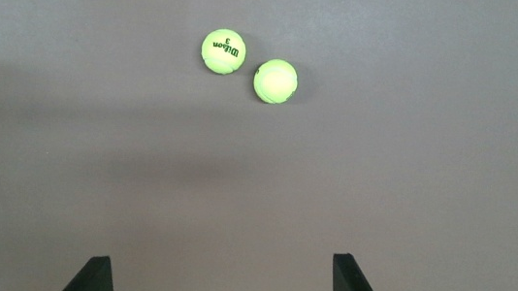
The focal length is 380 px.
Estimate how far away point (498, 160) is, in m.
0.626
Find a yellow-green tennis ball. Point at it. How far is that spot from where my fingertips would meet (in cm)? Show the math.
Where the fingertips would meet: pixel (223, 261), depth ≈ 16.4 cm
Yellow-green tennis ball: pixel (222, 46), depth ≈ 55.5 cm
Forward = object depth − fingertip depth = 55.5 − 16.4 = 39.1 cm
Right of the fingertips ≈ -2.7 cm
Down from the fingertips ≈ -17.6 cm
Total distance = √(forward² + right² + down²) = √(39.1² + (-2.7)² + (-17.6)²) = 43.0 cm
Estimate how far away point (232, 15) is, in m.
0.605
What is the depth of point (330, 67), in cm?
61.2
